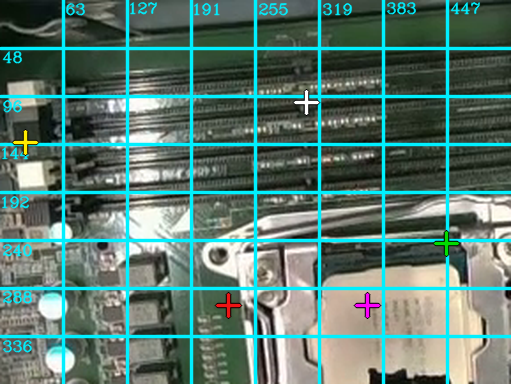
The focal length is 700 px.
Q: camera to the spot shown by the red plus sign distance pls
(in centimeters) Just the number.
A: 20.9
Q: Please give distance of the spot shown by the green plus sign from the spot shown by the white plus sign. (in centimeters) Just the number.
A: 5.6
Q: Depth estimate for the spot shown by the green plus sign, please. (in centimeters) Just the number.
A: 19.4
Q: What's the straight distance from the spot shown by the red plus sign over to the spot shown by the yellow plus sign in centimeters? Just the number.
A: 7.1
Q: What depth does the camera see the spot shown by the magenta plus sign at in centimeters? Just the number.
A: 19.7
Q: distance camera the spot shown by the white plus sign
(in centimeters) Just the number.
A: 19.6
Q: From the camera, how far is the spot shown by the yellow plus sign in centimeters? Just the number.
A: 18.9
